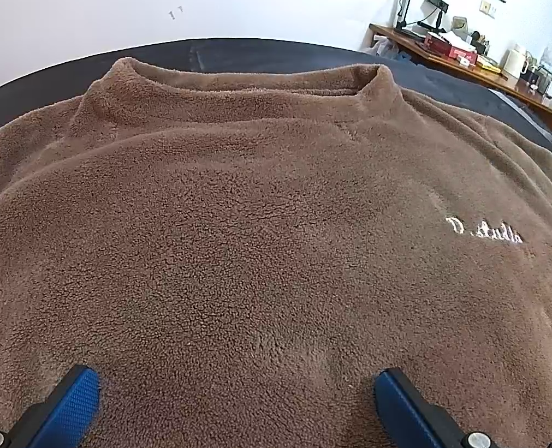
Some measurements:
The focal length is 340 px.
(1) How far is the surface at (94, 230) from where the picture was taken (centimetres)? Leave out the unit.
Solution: 13.6
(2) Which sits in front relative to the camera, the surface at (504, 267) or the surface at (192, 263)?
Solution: surface at (192, 263)
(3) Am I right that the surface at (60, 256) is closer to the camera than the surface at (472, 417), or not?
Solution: no
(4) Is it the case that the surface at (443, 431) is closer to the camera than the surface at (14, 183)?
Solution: yes
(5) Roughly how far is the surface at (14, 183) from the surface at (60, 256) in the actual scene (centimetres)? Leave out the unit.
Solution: 7.0
